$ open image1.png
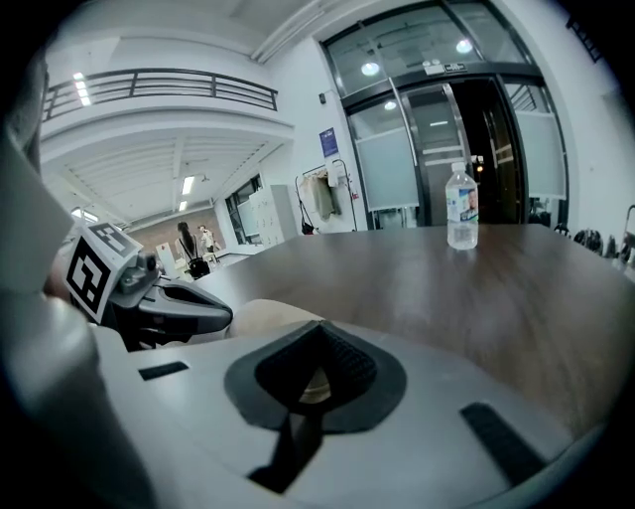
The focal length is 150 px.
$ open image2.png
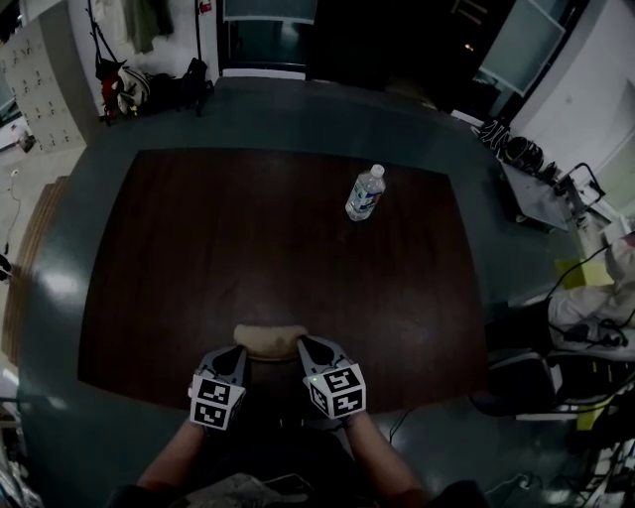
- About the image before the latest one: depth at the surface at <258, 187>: 4.48 m
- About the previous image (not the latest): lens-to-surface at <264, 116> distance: 1.93 m
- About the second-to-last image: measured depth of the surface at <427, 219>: 2.00 m
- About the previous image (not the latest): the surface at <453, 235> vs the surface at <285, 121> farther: the surface at <285, 121>
